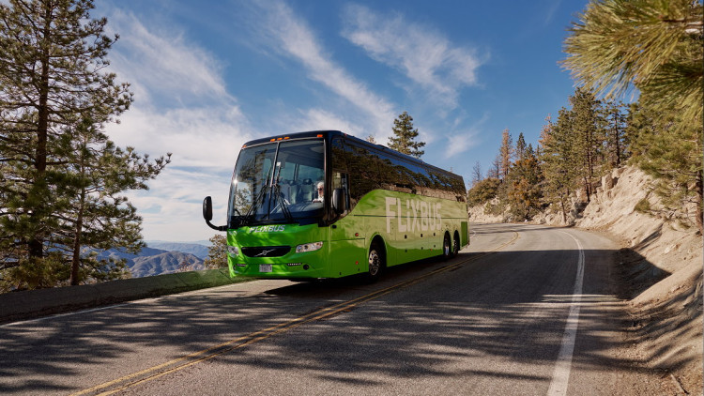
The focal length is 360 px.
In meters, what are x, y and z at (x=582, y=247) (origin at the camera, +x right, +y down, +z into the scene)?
(11.88, 2.54, 18.72)

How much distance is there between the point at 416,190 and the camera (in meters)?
12.7

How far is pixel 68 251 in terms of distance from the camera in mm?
12281

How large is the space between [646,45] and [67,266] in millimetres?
14789

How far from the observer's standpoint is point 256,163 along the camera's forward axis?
873 cm

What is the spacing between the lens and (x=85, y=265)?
12805 millimetres

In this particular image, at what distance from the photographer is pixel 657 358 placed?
4043 millimetres

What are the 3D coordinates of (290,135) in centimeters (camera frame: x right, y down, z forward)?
(-149, -151, 880)

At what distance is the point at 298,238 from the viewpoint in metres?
7.79

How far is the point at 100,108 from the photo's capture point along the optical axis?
1321cm

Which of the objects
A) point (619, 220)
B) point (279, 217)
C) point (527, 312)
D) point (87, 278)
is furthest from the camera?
point (619, 220)

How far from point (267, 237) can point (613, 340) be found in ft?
20.7

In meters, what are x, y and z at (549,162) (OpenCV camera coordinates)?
(35.09, -6.25, 64.50)

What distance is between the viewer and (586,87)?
3141 millimetres

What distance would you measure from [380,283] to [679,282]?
5.93 meters

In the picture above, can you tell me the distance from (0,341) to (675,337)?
28.5 feet

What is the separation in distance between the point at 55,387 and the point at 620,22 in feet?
18.9

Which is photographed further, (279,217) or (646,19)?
(279,217)

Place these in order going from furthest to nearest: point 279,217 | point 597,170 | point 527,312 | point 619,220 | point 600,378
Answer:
1. point 597,170
2. point 619,220
3. point 279,217
4. point 527,312
5. point 600,378

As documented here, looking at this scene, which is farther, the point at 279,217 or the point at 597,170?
the point at 597,170

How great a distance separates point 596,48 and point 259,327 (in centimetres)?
524

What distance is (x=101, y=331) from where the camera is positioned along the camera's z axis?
5336 mm

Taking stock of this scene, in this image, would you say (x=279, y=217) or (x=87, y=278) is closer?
(x=279, y=217)
